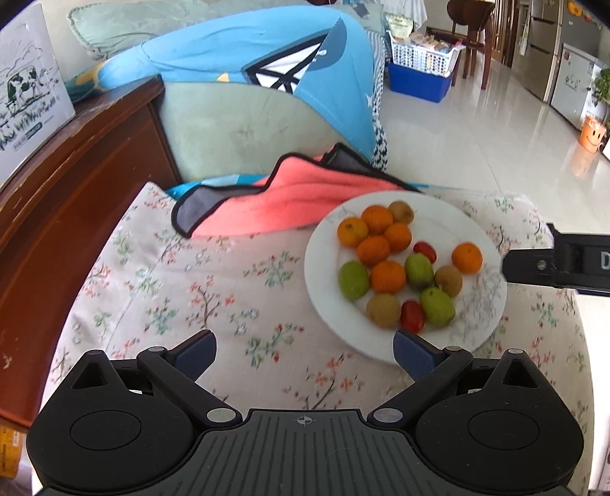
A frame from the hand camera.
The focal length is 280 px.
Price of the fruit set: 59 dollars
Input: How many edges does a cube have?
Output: A cube has 12 edges.
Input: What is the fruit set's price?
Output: 59 dollars
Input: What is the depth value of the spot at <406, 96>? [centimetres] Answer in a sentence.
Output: I'd estimate 142.4 centimeters.
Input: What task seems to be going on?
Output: Handling or sorting fruit on a plate
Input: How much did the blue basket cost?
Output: Can't tell from the photo
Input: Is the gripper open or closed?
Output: Open
